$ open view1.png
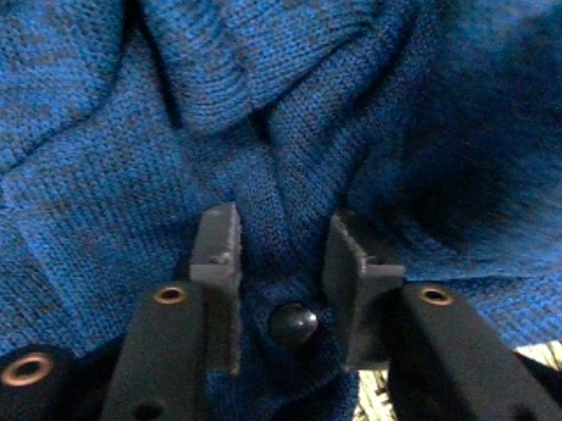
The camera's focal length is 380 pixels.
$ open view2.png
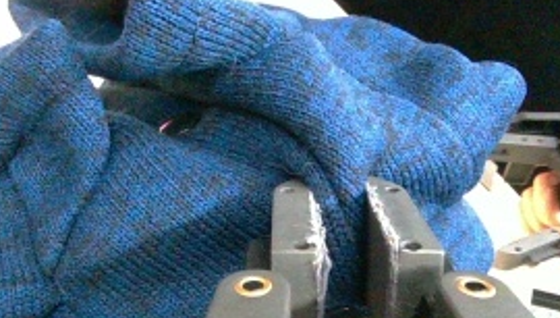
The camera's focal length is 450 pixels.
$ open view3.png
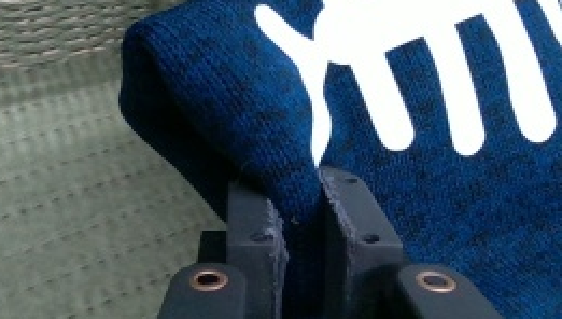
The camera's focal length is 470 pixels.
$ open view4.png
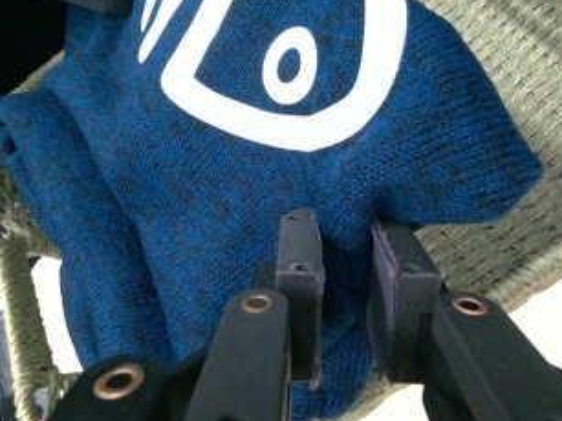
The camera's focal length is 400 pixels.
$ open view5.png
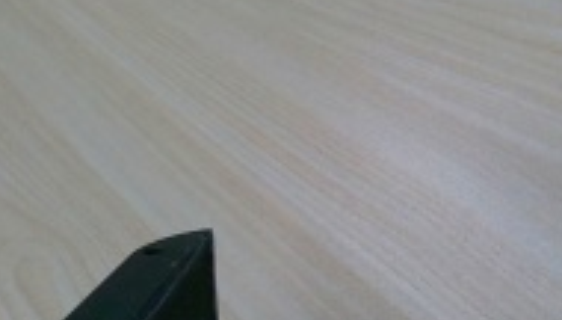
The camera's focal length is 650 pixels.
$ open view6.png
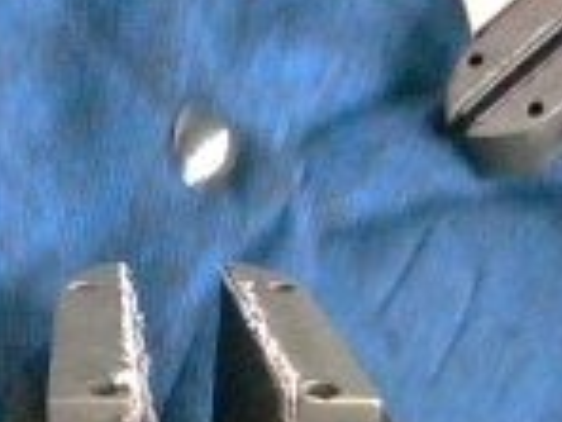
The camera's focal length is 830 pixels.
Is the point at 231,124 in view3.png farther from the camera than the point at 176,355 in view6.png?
No.
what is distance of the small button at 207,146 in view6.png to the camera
13.8 centimeters.
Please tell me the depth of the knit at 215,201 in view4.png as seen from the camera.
13.8 centimeters.
